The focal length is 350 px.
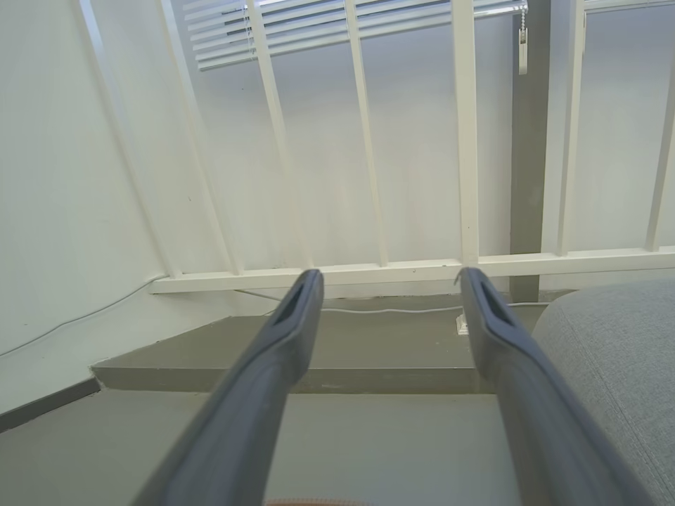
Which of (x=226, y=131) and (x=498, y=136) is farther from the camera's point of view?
(x=226, y=131)

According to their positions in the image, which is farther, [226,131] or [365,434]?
[226,131]

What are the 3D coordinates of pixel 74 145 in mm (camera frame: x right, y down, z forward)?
(-604, -249, 843)

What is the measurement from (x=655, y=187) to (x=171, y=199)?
114.4cm

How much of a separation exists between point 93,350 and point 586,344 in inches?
44.56

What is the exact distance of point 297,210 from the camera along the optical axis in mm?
821

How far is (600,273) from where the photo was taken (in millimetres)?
871

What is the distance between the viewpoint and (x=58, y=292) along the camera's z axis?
0.91 m

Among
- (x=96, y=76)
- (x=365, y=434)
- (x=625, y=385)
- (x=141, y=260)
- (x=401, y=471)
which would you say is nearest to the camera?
(x=625, y=385)

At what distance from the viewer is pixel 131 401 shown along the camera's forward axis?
0.94m

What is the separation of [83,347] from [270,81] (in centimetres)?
83.9

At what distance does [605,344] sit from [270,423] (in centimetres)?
42.7

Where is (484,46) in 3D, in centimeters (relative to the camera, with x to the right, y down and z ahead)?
(36.2, -51.3, 80.8)

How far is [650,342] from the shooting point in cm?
32.4

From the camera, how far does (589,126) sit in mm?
799

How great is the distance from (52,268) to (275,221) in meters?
0.56

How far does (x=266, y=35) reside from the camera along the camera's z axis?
2.384ft

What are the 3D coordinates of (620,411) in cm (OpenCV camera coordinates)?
(26.2, 14.8, 28.7)

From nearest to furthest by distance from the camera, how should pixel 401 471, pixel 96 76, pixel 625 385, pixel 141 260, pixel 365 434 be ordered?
pixel 625 385
pixel 401 471
pixel 365 434
pixel 96 76
pixel 141 260

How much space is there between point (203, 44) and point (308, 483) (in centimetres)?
94.9

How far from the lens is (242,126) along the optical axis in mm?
1027

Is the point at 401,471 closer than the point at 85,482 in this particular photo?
Yes

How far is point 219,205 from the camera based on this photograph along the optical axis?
2.816ft
